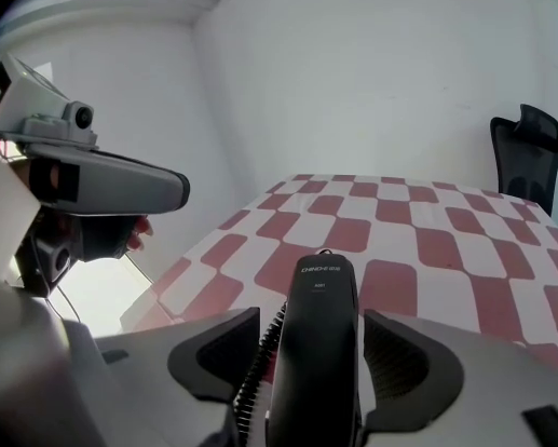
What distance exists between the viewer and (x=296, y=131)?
3.092 feet

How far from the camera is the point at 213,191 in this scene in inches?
51.97

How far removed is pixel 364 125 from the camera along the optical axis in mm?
724

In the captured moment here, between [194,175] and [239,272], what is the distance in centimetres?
117.1

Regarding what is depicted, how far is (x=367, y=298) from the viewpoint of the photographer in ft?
0.49

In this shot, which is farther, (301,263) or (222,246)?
(222,246)

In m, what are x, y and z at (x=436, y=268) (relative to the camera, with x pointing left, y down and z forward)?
(-0.191, 0.056, 0.140)

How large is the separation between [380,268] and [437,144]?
90.5 centimetres

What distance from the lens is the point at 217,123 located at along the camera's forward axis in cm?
120.0

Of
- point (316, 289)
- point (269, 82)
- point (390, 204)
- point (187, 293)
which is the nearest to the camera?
point (316, 289)

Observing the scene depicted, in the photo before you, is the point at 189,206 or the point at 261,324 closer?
the point at 261,324

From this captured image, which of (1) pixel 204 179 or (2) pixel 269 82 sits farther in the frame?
(1) pixel 204 179

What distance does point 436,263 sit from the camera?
0.475ft

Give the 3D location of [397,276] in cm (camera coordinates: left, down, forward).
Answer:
(-13.8, 6.4, 15.4)

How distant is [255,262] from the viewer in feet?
0.81

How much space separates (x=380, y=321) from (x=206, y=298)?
0.22 metres

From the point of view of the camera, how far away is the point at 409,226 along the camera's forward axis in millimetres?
213

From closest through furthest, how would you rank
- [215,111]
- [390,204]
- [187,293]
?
[187,293] < [390,204] < [215,111]

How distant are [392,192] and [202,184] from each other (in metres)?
1.27

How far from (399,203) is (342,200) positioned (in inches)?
4.75

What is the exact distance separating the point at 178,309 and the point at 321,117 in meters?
1.02

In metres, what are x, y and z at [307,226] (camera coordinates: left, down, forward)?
(-0.050, 0.005, 0.289)

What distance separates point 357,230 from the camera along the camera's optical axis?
0.790ft
